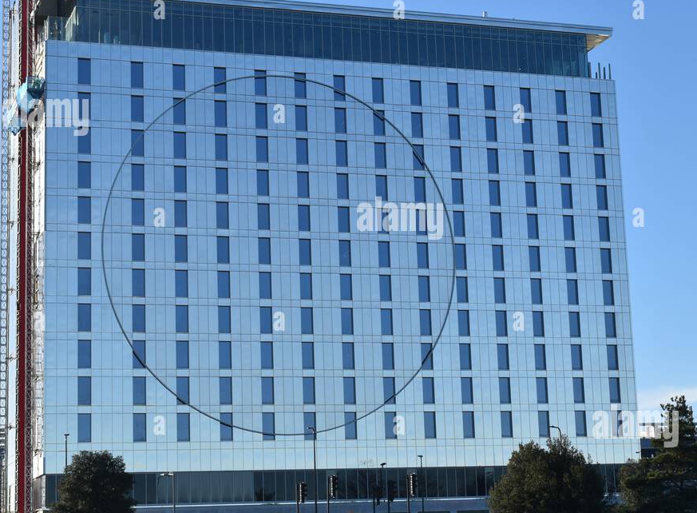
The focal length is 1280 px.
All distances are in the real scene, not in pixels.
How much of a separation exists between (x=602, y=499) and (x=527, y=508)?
473 centimetres

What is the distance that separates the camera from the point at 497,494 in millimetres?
66748

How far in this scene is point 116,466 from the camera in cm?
7631

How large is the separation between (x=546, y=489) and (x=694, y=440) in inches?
406

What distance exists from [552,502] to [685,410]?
37.0 ft

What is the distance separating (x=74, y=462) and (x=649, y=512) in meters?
33.2

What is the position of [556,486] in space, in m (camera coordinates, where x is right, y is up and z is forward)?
(10.52, -11.59, 64.45)

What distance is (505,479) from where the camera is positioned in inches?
2642

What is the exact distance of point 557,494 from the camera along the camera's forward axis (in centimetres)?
6439

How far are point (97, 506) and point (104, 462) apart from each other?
296 cm

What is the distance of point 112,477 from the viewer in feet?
245

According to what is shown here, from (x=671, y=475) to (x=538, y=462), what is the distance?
7.80 m

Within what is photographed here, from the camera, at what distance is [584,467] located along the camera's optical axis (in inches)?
2579

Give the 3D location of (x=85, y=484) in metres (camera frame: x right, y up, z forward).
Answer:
(-14.94, -12.99, 73.79)

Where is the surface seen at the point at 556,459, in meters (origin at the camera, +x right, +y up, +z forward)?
(10.69, -10.47, 65.75)

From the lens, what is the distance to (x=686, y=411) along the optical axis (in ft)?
233

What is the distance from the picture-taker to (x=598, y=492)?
65.0 metres

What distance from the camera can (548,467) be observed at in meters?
65.3
